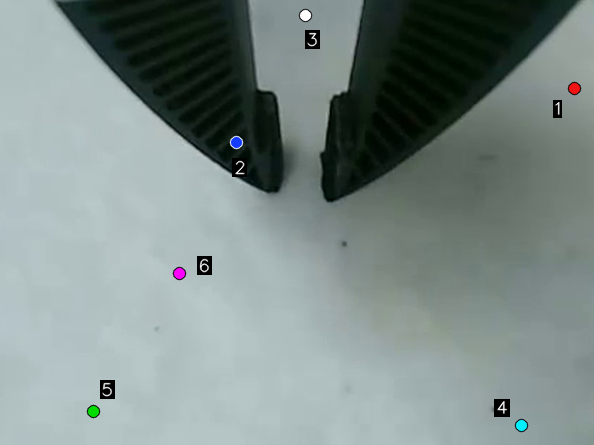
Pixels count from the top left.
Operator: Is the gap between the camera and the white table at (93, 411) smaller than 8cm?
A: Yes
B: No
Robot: B
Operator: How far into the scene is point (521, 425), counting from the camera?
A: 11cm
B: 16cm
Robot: A
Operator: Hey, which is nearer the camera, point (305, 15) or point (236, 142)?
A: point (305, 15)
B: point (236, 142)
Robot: B
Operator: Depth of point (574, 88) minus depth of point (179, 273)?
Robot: 2cm
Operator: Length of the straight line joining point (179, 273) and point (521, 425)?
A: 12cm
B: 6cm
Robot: B
